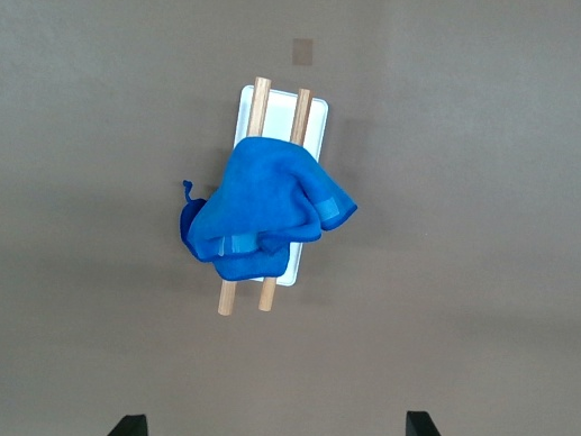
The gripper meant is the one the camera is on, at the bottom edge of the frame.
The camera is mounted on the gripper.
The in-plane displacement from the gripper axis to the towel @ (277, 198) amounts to 0.018 m left and 0.095 m up.
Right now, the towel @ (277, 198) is 0.268 m from the gripper tips.
